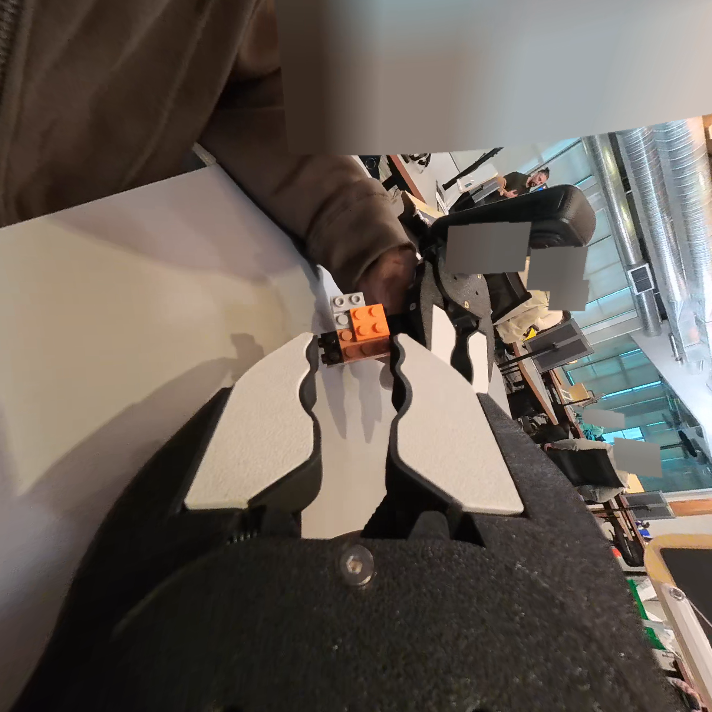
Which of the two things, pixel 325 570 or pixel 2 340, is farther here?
pixel 2 340

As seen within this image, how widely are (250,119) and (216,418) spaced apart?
28.6cm

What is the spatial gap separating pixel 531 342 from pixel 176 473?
7.463 ft

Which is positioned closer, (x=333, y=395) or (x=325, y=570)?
(x=325, y=570)

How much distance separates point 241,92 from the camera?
0.834ft

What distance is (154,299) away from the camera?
17.5cm

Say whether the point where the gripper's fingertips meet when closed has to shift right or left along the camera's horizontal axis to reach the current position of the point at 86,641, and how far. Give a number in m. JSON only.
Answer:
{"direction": "left", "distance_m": 0.040}

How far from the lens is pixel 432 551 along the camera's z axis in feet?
0.171

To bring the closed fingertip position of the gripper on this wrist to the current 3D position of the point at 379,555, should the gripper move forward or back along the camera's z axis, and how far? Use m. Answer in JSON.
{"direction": "back", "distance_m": 0.093}

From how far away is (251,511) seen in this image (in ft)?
0.205

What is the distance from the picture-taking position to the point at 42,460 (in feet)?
0.382

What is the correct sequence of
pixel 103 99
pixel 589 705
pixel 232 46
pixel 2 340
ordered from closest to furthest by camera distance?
pixel 589 705
pixel 2 340
pixel 103 99
pixel 232 46

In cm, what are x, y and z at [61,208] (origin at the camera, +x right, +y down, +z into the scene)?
(-16.1, -8.1, 16.3)

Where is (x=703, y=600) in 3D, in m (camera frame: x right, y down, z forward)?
(0.416, 0.293, 0.358)

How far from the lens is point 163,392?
15.9cm

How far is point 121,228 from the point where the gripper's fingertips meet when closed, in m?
0.156

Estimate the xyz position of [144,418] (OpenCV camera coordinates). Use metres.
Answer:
(-0.105, 0.031, 0.148)

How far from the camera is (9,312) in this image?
125 mm

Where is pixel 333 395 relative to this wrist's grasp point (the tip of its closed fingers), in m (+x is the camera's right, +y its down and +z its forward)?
(-0.020, 0.044, 0.121)

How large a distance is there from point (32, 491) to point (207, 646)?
0.123 m

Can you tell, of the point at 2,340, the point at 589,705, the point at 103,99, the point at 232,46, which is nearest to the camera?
the point at 589,705

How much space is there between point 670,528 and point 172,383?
7405mm

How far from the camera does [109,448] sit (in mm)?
133

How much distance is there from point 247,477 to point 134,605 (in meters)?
0.026

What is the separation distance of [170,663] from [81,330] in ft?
0.513

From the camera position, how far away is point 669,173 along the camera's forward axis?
3717 mm

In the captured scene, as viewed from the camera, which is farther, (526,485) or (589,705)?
(526,485)
